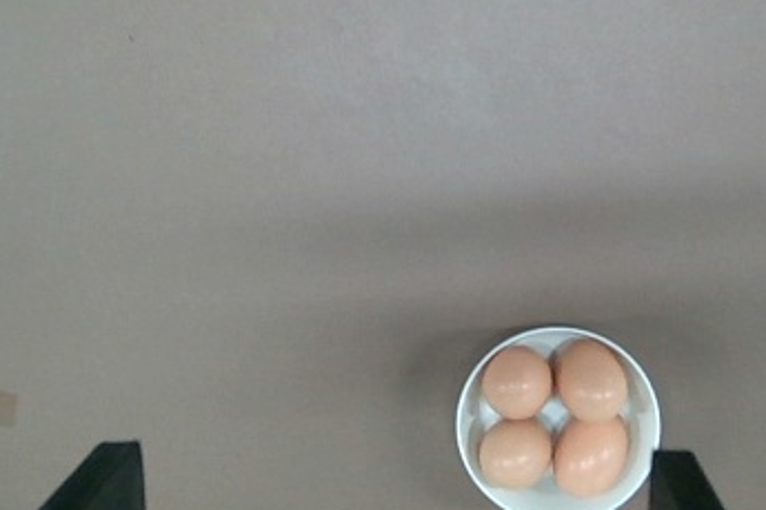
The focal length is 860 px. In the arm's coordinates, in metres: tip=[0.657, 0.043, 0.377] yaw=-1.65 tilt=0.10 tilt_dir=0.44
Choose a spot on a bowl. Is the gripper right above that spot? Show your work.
Bowl: pixel (558, 506)
Spot straight below the gripper: (468, 231)
Error right in the image ≈ 0.054 m
Error up in the image ≈ -0.161 m
Image right, in the arm's axes = (cos(yaw), sin(yaw)) = (cos(-1.65), sin(-1.65)) = (-0.079, -0.997)
Image up, in the arm's axes = (-sin(yaw), cos(yaw)) = (0.997, -0.079)
Move = error right * image right + error up * image up = 0.054 * (-0.079, -0.997) + (-0.161) * (0.997, -0.079) = (-0.165, -0.041) m
New position = tip + move = (0.657, 0.043) + (-0.165, -0.041) = (0.492, 0.002) m
Length of the move = sqrt((-0.165)^2 + (-0.041)^2) = 0.170 m
Lined up (within 0.02 m)? 0.170 >= 0.02, so no
